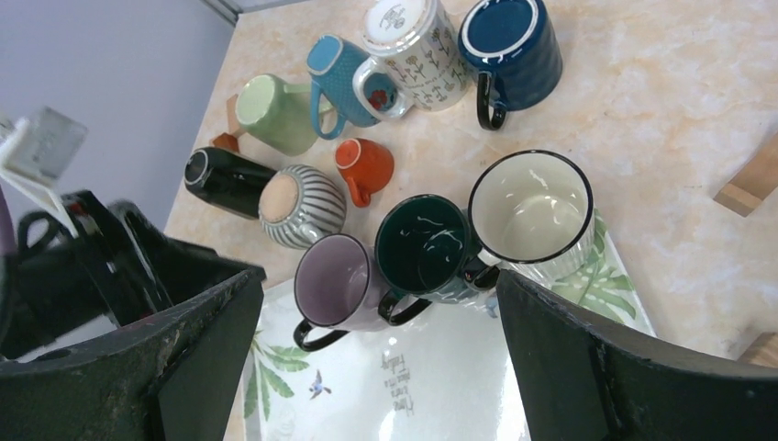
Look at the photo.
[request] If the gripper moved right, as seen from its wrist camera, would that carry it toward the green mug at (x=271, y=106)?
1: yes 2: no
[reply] 2
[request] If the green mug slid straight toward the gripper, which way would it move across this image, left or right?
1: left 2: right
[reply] 2
